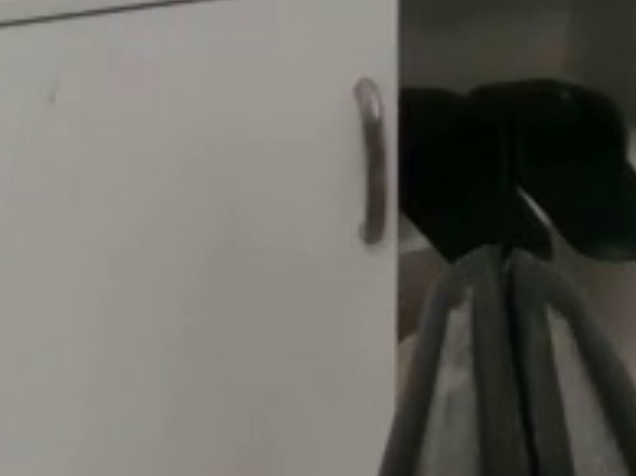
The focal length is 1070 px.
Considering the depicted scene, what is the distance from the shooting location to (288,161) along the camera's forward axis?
0.560 m

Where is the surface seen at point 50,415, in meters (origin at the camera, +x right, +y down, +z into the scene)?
(-0.144, 0.098, 0.591)

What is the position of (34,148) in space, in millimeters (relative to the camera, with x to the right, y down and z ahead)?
(-129, -40, 514)

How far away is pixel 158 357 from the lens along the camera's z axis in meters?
0.593

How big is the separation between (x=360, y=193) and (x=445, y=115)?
16.6 cm

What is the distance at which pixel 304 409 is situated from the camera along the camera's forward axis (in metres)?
0.648

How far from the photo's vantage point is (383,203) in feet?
1.924

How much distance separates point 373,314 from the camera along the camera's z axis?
0.627 metres

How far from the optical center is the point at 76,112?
512 mm

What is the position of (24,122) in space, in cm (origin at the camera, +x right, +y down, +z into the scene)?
(-13.2, -5.2, 50.6)

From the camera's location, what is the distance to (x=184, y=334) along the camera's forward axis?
0.592m

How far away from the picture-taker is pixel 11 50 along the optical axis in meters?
0.489

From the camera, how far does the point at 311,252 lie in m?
0.592
